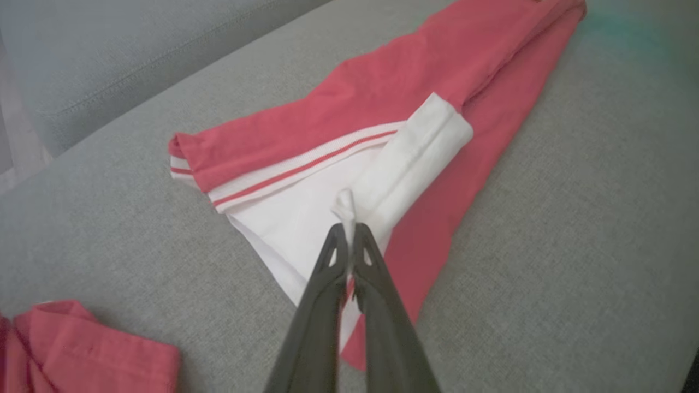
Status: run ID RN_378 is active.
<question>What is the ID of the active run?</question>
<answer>RN_378</answer>
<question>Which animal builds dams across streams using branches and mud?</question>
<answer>Beavers build dams across streams using branches and mud.</answer>
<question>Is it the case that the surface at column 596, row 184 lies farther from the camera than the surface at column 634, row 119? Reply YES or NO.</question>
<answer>NO</answer>
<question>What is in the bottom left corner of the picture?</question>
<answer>A piece of red fabric</answer>
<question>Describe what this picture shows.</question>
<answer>A gripper is over a red and white piece of clothing on a grey fabric surface, with more red fabric nearby.</answer>
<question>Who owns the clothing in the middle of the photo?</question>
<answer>I can't tell who owns it from the photo.</answer>
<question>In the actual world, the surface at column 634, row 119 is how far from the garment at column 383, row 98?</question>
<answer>About 0.214 m, straight-line.</answer>
